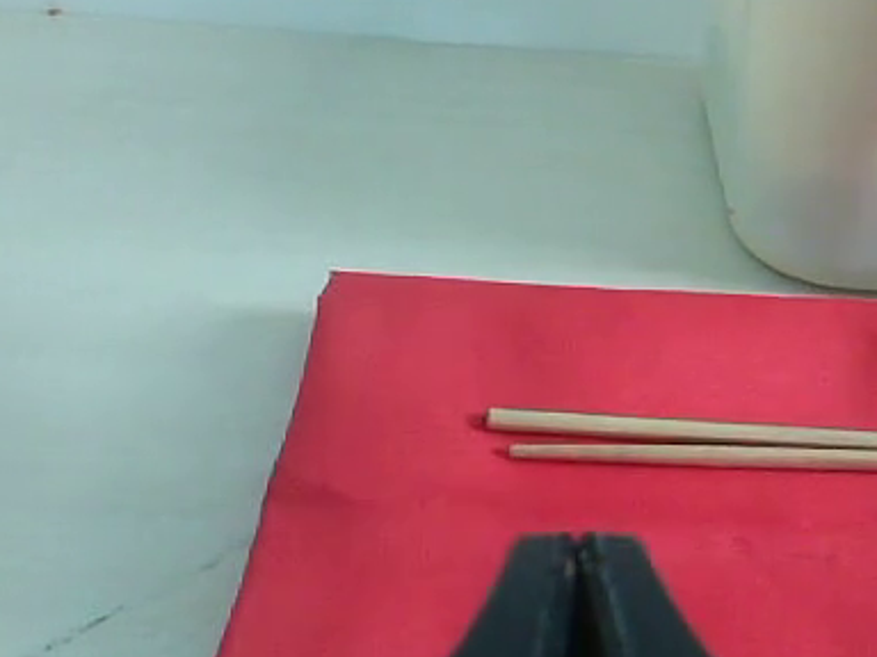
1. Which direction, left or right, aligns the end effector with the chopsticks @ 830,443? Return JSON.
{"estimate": "right"}
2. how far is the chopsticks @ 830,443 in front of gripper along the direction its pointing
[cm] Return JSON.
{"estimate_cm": 24.3}
